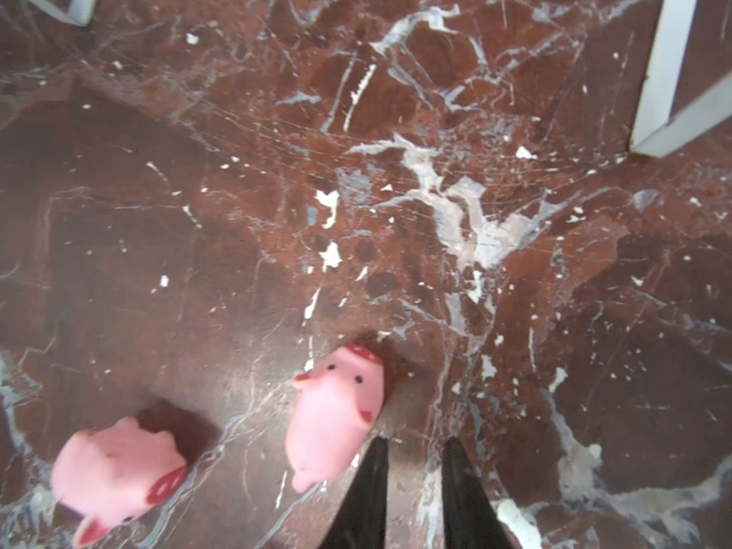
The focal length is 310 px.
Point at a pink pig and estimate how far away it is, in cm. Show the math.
Location: (118, 470)
Edge pixels: (90, 431), (137, 517)
Apparent span = √((137 − 90)² + (517 − 431)²) = 98 px
True span ≈ 3.7 cm
Distance = focal length × true span / apparent span = 310 × 3.7 / 98 = 11.7 cm
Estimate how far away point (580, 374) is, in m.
0.128
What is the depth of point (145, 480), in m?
0.120
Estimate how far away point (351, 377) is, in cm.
11.5
